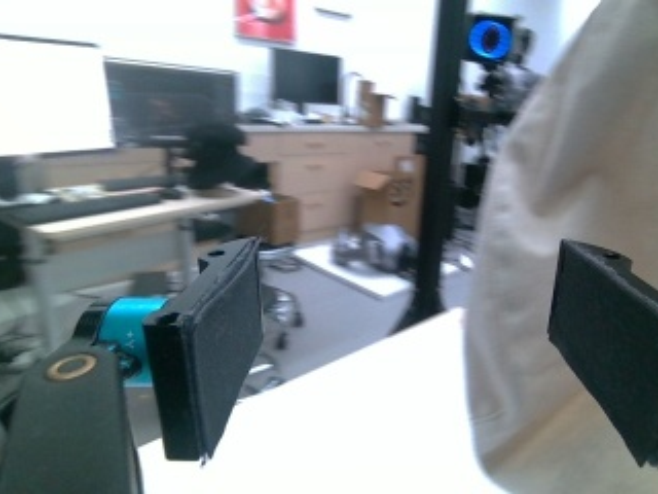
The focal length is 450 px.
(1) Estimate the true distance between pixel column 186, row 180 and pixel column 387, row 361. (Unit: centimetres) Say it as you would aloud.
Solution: One hundred forty centimetres
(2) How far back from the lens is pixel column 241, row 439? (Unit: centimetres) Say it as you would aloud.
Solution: Fifty-one centimetres
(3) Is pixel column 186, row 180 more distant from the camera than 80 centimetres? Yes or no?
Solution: Yes
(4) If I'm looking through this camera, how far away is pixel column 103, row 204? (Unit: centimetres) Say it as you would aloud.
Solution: One hundred fifty-two centimetres
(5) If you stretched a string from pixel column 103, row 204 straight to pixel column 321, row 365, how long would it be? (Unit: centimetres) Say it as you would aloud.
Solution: One hundred centimetres
